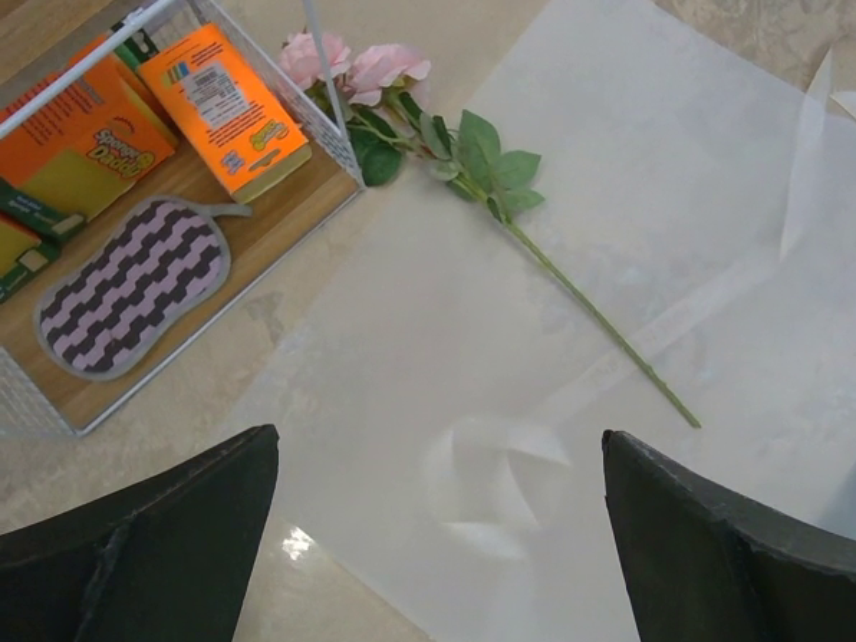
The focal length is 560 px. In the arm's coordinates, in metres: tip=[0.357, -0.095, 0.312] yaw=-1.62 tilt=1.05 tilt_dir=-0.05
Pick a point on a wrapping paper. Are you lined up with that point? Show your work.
Wrapping paper: at (441, 398)
Spot straight below the gripper: (452, 457)
Offset right in the image ≈ -0.009 m
Offset up in the image ≈ 0.047 m
Image right, in the arm's axes = (cos(yaw), sin(yaw)) = (cos(-1.62), sin(-1.62)) = (-0.049, -0.999)
Image up, in the arm's axes = (-sin(yaw), cos(yaw)) = (0.999, -0.049)
Move = offset right × image right + offset up × image up = -0.009 × (-0.049, -0.999) + 0.047 × (0.999, -0.049) = (0.047, 0.007) m
Goal = tip + move = (0.357, -0.095) + (0.047, 0.007) = (0.404, -0.088) m
Distance to move = √(0.047² + 0.007²) = 0.048 m
Lined up (within 0.02 m)? 0.048 ≥ 0.02, so no
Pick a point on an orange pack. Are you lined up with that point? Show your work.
Orange pack: at (216, 96)
Spot straight below the gripper: (452, 457)
Offset right in the image ≈ -0.180 m
Offset up in the image ≈ 0.265 m
Image right, in the arm's axes = (cos(yaw), sin(yaw)) = (cos(-1.62), sin(-1.62)) = (-0.049, -0.999)
Image up, in the arm's axes = (-sin(yaw), cos(yaw)) = (0.999, -0.049)
Move = offset right × image right + offset up × image up = -0.180 × (-0.049, -0.999) + 0.265 × (0.999, -0.049) = (0.274, 0.167) m
Goal = tip + move = (0.357, -0.095) + (0.274, 0.167) = (0.631, 0.072) m
Distance to move = √(0.274² + 0.167²) = 0.321 m
Lined up (within 0.02 m)? 0.321 ≥ 0.02, so no
